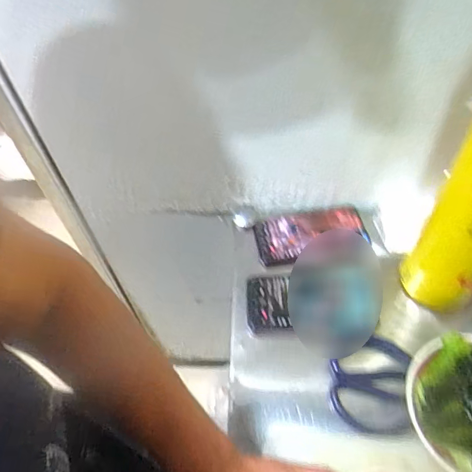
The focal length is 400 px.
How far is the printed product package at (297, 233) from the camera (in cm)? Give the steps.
Opposite edges: (256, 246), (362, 219)
Actual span: about 16.0 cm
Span in the image = sqrt((362 - 256)^2 + (246 - 219)^2) = 109 px
Depth = focal length * actual span / span in the image = 400 * 16.0 / 109 = 58.7 cm
